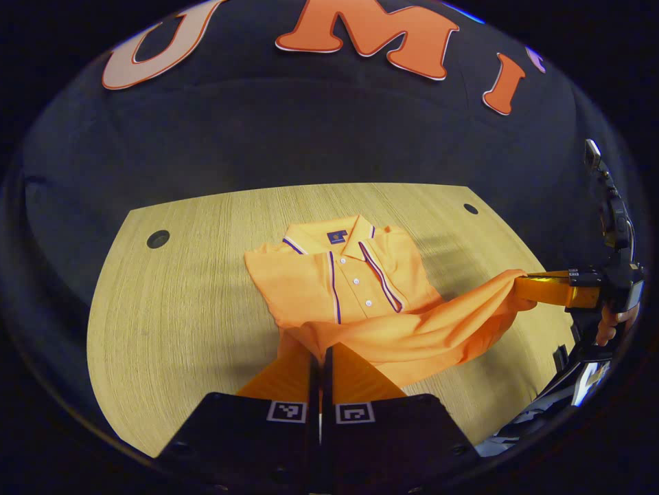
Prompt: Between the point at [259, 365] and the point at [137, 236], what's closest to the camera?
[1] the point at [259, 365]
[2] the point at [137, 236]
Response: 1

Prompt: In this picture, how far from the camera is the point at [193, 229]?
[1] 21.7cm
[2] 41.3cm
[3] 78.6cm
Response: 2

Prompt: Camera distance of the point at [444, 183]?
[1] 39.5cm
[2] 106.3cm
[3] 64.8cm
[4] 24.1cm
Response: 3

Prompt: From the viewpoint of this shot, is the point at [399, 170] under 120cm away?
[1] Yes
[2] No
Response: 1

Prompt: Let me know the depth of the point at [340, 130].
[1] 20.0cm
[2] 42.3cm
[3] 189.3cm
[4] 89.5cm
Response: 2

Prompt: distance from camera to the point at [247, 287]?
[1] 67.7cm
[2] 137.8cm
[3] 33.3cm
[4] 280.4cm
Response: 3

